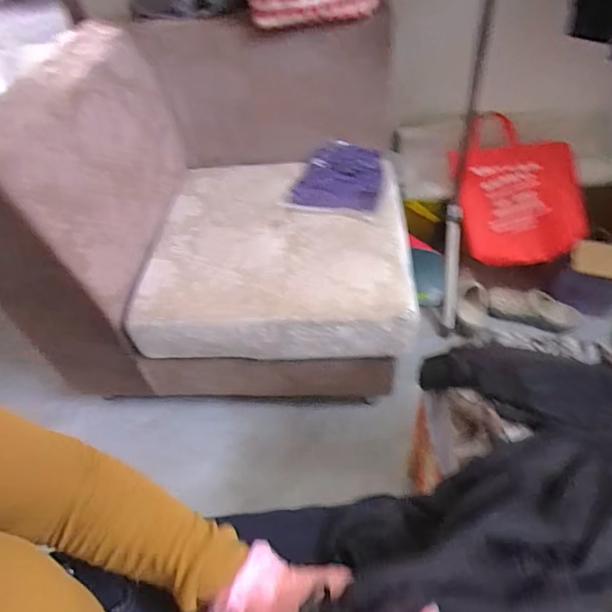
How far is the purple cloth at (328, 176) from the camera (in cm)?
125.3
